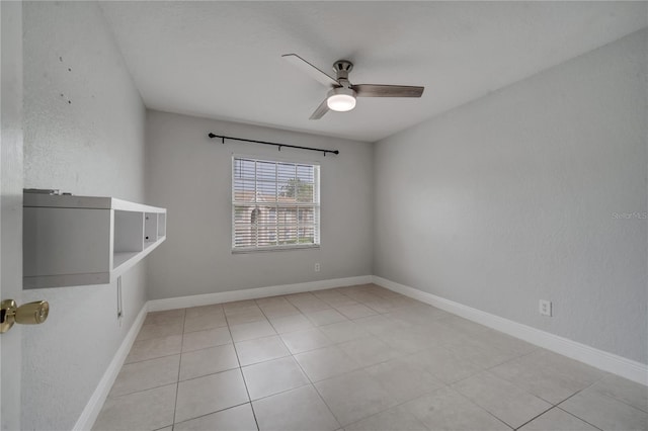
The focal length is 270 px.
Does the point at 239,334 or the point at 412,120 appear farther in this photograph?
the point at 412,120

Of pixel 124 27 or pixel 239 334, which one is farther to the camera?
pixel 239 334

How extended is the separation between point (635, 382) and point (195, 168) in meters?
4.47

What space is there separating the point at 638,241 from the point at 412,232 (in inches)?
85.7

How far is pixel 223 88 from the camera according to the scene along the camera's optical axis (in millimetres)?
2738

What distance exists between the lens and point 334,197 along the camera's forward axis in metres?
4.38

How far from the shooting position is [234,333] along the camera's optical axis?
8.80ft

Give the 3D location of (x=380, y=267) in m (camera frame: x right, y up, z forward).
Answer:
(0.93, -0.87, 4.51)

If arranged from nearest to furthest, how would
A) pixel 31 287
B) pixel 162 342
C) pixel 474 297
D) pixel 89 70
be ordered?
1. pixel 31 287
2. pixel 89 70
3. pixel 162 342
4. pixel 474 297

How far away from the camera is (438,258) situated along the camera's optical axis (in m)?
3.42

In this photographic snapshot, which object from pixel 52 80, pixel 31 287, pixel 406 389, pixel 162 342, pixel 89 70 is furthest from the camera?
pixel 162 342

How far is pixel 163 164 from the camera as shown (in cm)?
331

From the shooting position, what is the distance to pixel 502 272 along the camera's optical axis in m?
2.71

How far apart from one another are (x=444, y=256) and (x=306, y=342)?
6.47 feet

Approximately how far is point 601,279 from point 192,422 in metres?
2.98

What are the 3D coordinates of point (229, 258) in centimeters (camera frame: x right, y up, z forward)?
(-127, -58, 364)

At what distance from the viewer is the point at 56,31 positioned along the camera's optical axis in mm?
1193

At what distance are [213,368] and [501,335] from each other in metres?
2.63

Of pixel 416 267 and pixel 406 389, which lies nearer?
pixel 406 389

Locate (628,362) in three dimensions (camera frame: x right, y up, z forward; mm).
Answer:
(2164, -1048, 1928)

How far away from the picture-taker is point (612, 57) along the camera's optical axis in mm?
2000

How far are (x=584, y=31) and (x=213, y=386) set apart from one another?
140 inches

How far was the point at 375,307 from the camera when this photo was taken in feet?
11.2
